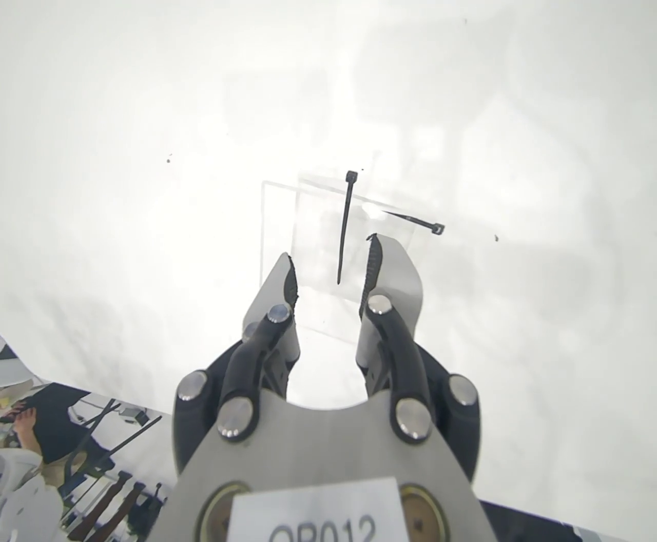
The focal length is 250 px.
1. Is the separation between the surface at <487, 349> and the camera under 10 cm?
no
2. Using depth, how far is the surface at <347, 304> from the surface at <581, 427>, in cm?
roughly 20.5 cm
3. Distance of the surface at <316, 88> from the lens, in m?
roughly 0.133 m
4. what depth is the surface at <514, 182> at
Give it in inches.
roughly 5.1 in
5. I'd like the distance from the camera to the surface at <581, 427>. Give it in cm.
roughly 18.0 cm
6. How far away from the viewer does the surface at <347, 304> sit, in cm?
roughly 19.3 cm
